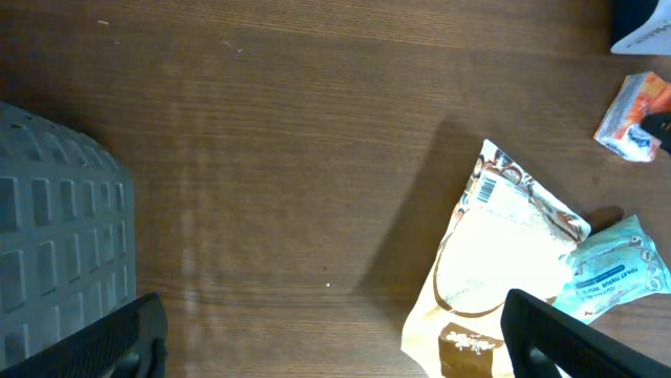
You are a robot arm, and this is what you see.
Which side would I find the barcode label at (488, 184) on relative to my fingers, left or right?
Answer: right
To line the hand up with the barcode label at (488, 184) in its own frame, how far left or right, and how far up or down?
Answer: 0.144 m to the right, 0.066 m down
